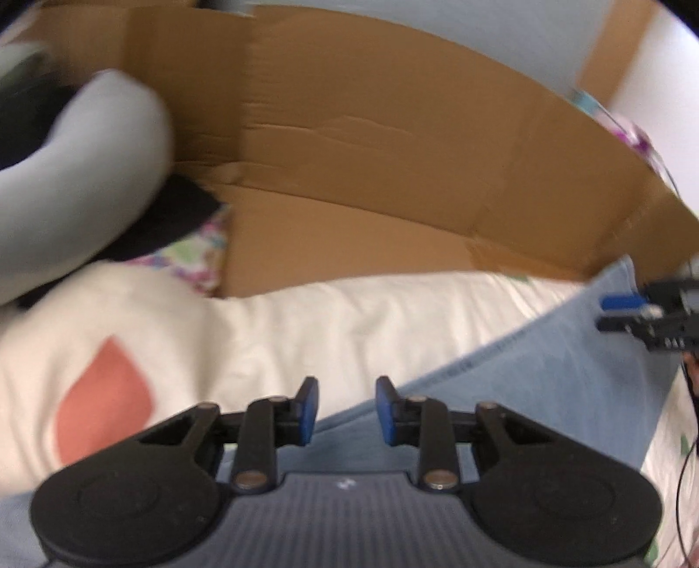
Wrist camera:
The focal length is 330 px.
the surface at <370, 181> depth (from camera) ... 13.7 in.
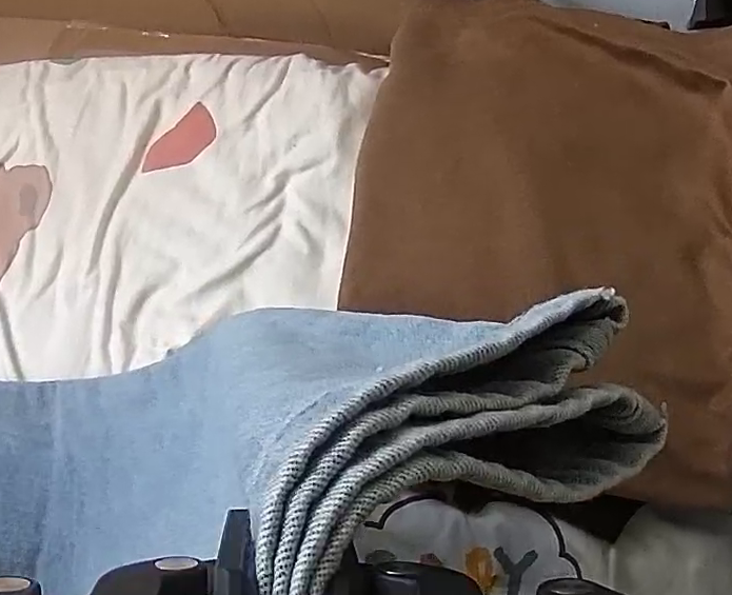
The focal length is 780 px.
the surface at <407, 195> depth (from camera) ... 20.3 in.
